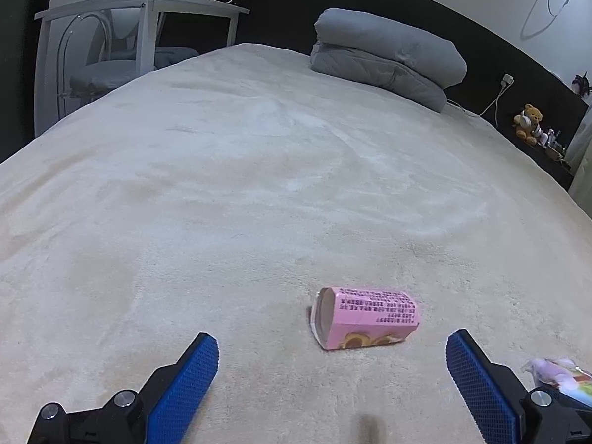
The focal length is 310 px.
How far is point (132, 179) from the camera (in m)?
0.23
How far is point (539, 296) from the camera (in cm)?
28.7
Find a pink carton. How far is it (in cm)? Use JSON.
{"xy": [347, 318], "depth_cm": 16.8}
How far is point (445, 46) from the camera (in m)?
1.09
